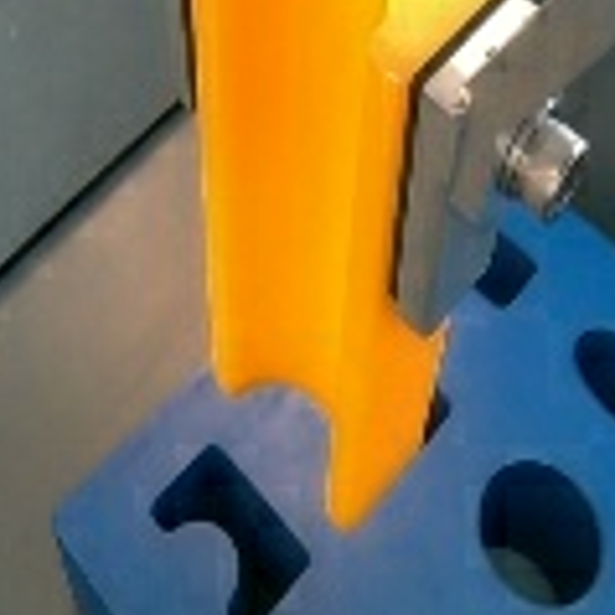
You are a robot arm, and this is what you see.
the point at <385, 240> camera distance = 5.0 inches
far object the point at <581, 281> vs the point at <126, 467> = the point at <581, 281>
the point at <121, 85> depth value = 17.0 inches
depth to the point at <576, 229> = 13.9 inches
